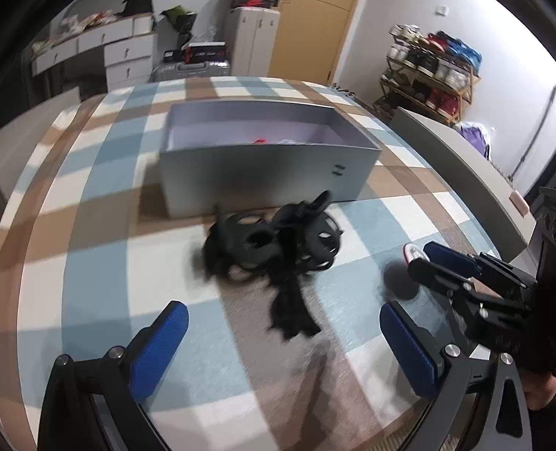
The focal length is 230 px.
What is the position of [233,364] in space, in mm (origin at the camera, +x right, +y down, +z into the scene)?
(-26, 80, 113)

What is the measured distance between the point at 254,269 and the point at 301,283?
0.039 meters

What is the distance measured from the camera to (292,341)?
0.422 ft

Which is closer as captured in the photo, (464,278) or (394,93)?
(464,278)

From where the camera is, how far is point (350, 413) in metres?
0.099

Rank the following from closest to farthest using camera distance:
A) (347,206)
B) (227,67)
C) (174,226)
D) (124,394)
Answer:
(124,394) → (174,226) → (347,206) → (227,67)

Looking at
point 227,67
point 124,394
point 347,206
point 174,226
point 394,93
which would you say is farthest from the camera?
point 394,93

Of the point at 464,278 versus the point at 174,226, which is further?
the point at 174,226

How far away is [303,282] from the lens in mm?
158

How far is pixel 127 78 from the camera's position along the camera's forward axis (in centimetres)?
103.6

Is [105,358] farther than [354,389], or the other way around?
[354,389]

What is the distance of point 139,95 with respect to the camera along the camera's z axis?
0.357 meters

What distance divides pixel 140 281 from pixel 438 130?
24.58 inches

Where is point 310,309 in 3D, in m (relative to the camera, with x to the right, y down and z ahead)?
(0.022, 0.056, 0.145)

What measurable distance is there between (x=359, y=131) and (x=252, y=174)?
123 mm

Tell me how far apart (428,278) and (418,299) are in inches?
1.67

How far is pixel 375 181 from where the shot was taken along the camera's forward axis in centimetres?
26.7

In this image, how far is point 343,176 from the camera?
195mm

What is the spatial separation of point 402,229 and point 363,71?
7.501ft

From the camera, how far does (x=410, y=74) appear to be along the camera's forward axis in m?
1.171

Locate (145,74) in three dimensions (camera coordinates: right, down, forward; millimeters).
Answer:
(-891, -1032, 1085)

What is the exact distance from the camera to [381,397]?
10.7 cm

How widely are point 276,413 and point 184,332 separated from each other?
70mm
